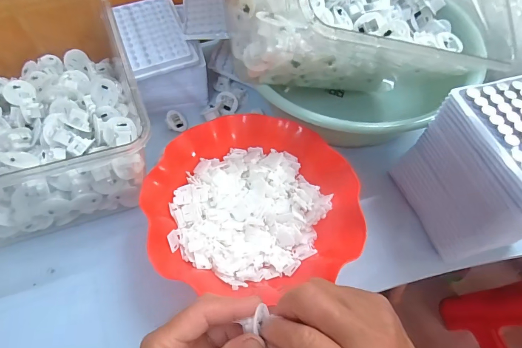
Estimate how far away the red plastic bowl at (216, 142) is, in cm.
36.7
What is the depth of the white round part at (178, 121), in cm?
46.4
